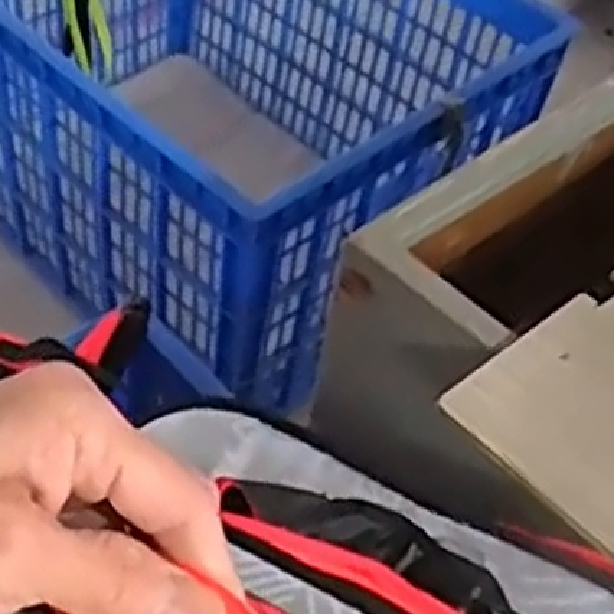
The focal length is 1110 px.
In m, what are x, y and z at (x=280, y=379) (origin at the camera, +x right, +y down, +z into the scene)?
(-0.039, 0.107, 1.618)

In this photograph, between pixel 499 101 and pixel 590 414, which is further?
pixel 499 101

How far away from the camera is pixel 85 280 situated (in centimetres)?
168.9

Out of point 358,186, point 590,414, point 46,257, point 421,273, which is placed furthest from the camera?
point 46,257

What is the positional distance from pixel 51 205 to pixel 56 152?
0.360ft

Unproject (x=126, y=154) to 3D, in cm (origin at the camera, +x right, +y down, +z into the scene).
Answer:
(-22.9, -19.2, 139.0)

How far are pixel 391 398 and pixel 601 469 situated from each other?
0.580 feet

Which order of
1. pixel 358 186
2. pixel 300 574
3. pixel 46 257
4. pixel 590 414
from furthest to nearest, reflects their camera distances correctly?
pixel 46 257
pixel 358 186
pixel 590 414
pixel 300 574

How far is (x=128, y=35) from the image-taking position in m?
2.05

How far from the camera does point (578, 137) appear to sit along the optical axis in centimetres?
101.9

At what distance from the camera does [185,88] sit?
2.07m

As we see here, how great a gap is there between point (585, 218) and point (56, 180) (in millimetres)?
750

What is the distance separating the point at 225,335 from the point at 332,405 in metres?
0.55

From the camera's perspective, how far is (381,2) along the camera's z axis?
1.83m

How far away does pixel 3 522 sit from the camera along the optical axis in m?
0.23

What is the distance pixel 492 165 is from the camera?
956 mm

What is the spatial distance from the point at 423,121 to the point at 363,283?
53.3 centimetres

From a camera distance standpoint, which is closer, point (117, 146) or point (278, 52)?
point (117, 146)

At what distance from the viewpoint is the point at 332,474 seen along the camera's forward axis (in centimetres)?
84.8

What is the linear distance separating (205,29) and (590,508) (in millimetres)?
1487

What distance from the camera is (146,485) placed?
25.7cm

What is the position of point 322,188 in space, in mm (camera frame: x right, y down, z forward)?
(17, -139, 1308)

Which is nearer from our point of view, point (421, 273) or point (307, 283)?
point (421, 273)
